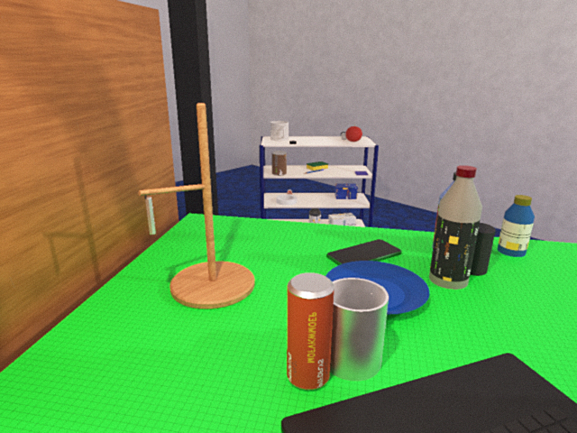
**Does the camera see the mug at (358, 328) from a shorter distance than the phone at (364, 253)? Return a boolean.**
true

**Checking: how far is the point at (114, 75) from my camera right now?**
760 millimetres

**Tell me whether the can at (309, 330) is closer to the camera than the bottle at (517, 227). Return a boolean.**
true

